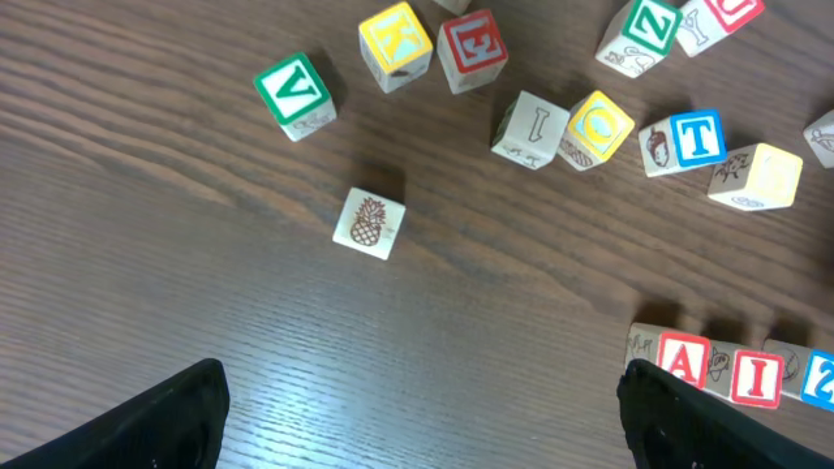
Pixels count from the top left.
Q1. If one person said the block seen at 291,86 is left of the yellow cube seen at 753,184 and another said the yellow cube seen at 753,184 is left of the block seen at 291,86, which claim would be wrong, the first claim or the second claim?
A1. the second claim

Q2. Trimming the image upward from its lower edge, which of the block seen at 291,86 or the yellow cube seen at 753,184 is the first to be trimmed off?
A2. the yellow cube

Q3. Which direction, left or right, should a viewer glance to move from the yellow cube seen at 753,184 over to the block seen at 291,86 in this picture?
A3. left

